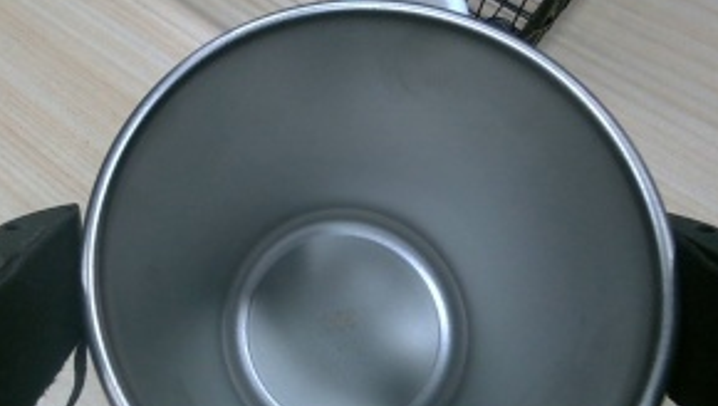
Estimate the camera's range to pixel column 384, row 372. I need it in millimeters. Maybe 110 millimeters.
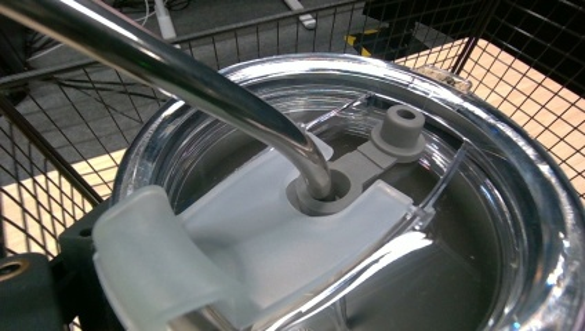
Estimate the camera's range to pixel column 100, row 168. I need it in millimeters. Maybe 300 millimeters.
